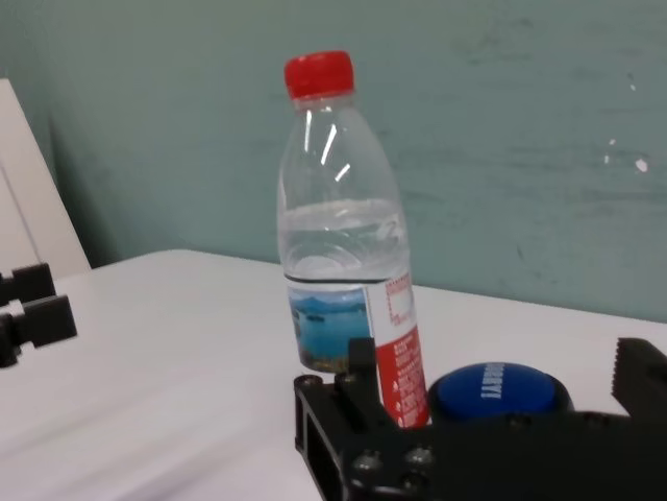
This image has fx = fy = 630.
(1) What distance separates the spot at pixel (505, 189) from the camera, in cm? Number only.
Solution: 56.1
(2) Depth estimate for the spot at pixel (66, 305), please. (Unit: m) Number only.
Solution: 0.272
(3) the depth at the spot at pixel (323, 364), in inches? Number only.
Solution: 11.8
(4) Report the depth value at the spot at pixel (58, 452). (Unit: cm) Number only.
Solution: 42.4
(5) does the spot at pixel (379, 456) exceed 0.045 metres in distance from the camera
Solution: yep
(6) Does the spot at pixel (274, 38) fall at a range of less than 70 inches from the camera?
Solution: yep
